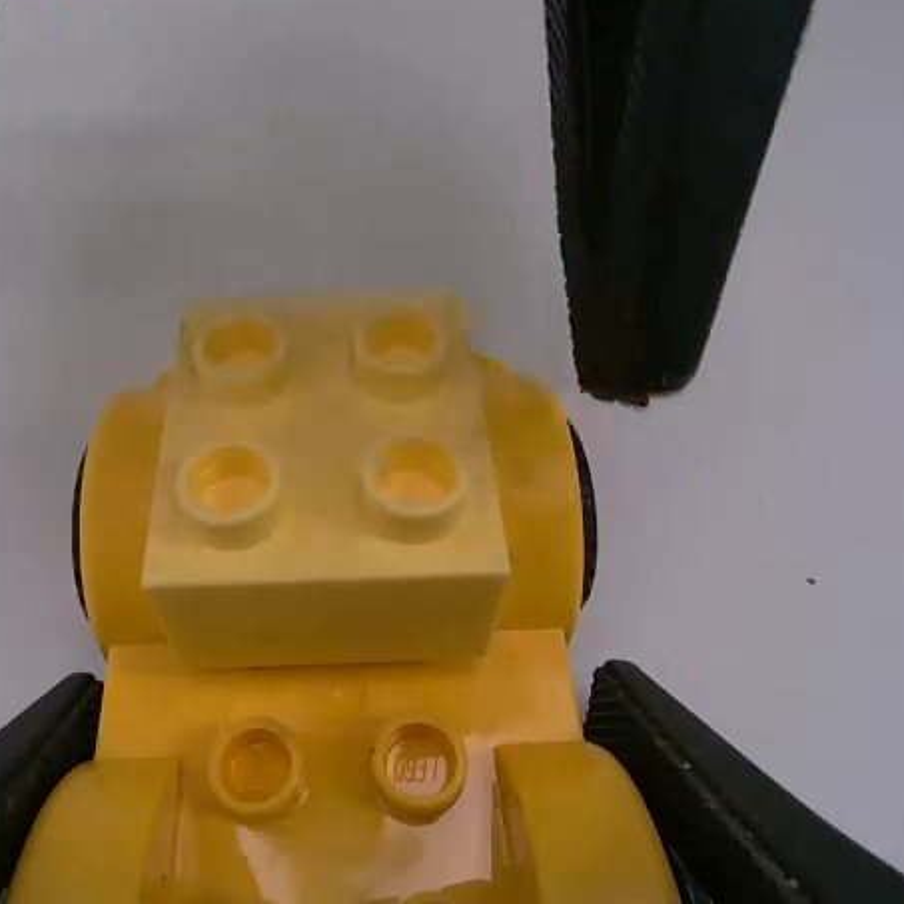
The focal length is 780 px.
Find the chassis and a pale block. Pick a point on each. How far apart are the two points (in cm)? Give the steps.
Chassis: at (328, 697), depth ≈ 7.7 cm
Pale block: at (328, 615), depth ≈ 7.0 cm
Offset across the image ≈ 1.0 cm
Depth offset = 7.7 - 7.0 = 0.7 cm
Straight-line distance = √(offset across the image² + depth offset²) = √(1.0² + 0.7²) = 1.2 cm
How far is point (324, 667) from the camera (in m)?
0.078
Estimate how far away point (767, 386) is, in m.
0.128
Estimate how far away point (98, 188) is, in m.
0.160
